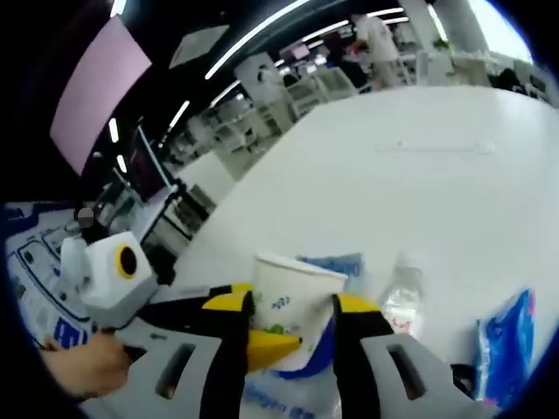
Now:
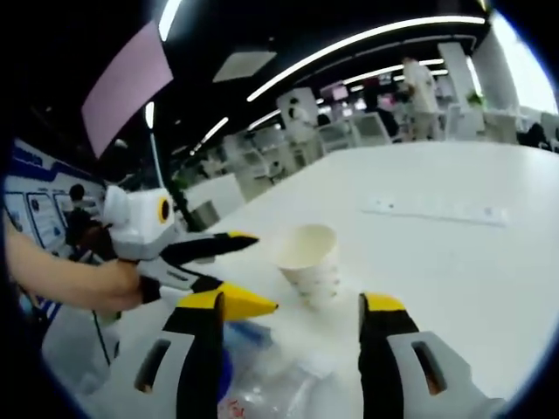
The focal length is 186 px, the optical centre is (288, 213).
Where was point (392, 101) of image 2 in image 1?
[356, 52]
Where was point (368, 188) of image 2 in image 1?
[368, 132]
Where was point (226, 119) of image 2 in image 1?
[187, 102]
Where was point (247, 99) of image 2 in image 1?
[205, 77]
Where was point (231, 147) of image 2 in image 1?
[198, 129]
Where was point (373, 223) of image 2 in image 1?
[388, 159]
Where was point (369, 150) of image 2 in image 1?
[351, 100]
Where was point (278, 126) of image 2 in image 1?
[240, 96]
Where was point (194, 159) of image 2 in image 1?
[163, 151]
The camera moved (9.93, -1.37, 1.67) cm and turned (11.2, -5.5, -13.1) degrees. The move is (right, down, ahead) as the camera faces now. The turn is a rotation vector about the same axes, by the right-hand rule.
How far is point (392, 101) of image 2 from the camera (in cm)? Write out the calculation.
Match in image 1: (356, 52)
Lens distortion: too large to triangulate
Estimated depth ≈ 223.1 cm
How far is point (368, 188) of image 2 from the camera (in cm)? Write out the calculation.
Match in image 1: (368, 132)
Lens distortion: too large to triangulate
Estimated depth ≈ 43.1 cm
